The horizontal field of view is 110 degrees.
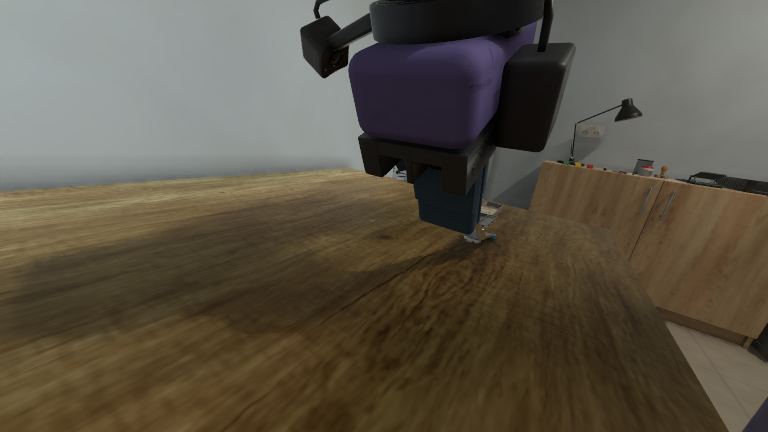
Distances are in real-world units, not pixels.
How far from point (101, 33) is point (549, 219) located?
708 mm

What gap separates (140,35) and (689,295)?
2.447 m

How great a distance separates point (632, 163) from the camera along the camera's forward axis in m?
1.902

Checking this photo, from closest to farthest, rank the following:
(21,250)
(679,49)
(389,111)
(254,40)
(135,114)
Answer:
(389,111), (21,250), (135,114), (254,40), (679,49)

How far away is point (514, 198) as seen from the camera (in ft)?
7.719

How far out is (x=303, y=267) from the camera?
0.752 ft

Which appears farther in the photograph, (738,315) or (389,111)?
(738,315)

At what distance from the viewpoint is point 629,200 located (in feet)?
5.239

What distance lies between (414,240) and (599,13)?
2.517 metres

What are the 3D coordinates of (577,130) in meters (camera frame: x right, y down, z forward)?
(1.439, -0.636, 2.033)

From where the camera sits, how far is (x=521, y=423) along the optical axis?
0.409ft

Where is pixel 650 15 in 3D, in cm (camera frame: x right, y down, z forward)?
(168.3, -126.7, 172.7)

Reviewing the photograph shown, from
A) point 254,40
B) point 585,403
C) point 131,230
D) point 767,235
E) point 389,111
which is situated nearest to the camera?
point 389,111

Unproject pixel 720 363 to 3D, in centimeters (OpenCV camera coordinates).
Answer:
(164.1, 71.9, 133.3)

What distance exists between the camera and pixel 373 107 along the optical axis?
11.0 centimetres

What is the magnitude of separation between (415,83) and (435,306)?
0.158 metres

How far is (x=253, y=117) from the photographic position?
515 mm

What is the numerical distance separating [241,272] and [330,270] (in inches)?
2.66

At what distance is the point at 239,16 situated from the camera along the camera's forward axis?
450 mm

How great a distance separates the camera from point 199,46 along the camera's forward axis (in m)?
0.416

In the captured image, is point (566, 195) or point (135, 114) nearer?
point (135, 114)

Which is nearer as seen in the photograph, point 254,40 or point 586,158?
point 254,40

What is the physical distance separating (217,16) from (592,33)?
243.6 centimetres
